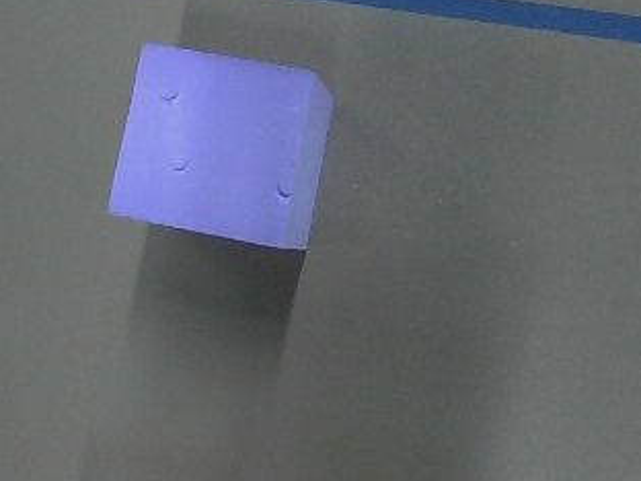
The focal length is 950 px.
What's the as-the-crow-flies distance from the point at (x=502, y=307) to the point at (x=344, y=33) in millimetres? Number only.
121
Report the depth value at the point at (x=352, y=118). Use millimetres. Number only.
369
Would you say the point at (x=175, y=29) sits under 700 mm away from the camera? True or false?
True.
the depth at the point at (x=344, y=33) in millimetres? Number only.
369
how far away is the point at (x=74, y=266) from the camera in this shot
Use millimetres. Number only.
382
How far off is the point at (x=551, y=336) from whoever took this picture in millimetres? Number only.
359
